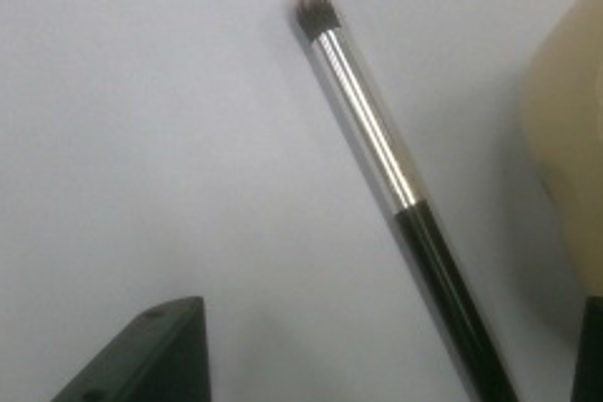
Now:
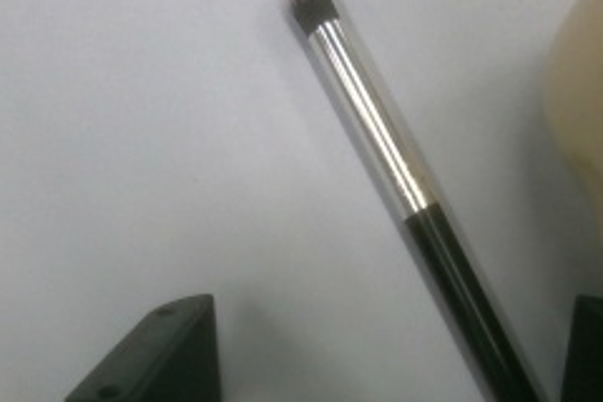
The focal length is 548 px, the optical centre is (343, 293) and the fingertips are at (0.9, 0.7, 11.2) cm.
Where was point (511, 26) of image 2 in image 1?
[492, 45]
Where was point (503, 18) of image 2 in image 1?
[486, 38]
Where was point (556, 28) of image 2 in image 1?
[530, 49]
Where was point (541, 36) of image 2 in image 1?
[519, 55]
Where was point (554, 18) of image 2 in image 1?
[529, 40]
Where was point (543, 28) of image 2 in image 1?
[522, 48]
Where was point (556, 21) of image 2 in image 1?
[531, 42]
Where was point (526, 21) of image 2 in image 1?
[505, 41]
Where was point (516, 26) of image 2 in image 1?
[496, 45]
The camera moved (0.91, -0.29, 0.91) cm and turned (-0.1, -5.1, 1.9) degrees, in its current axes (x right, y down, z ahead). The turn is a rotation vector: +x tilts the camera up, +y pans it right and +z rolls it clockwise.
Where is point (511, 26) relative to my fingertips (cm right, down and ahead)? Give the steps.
Match in image 1: (492, 45)
Lens distortion: small
Corrected for the turn = (492, 45) rotated by (0.1, 5.1, -1.9) degrees = (537, 31)
Disparity in x = 537 - 511 = 26 px
Pixels from centre = 537 - 343 = 194 px
Depth = (focal length · move right - pixels from centre · move ahead) / disparity = (548 · 0.91 - 194 · 0.91) / 26 = (498.68 - 176.54) / 26 = 322.14 / 26 = 12.4 cm
Right of the camera = (x - centre x) · depth / focal length = (511 - 343) · 12.4 / 548 = 3.8 cm
Down from the camera = (y - centre y) · depth / focal length = (26 - 293) · 12.4 / 548 = -6.0 cm
Offset = (right, down, depth) - fingertips = (3.8, -6.0, 12.4) - (0.9, 0.7, 11.2) = (2.9, -6.7, 1.2) cm
Between the fingers? no
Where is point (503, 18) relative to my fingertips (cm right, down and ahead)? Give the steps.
Match in image 1: (486, 38)
Lens distortion: small
Corrected for the turn = (486, 38) rotated by (0.1, 5.1, -1.9) degrees = (531, 24)
Disparity in x = 531 - 503 = 28 px
Pixels from centre = 531 - 343 = 188 px
Depth = (focal length · move right - pixels from centre · move ahead) / disparity = (548 · 0.91 - 188 · 0.91) / 28 = (498.68 - 171.08) / 28 = 327.6 / 28 = 11.7 cm
Right of the camera = (x - centre x) · depth / focal length = (503 - 343) · 11.7 / 548 = 3.4 cm
Down from the camera = (y - centre y) · depth / focal length = (18 - 293) · 11.7 / 548 = -5.9 cm
Offset = (right, down, depth) - fingertips = (3.4, -5.9, 11.7) - (0.9, 0.7, 11.2) = (2.5, -6.6, 0.5) cm
Between the fingers? no
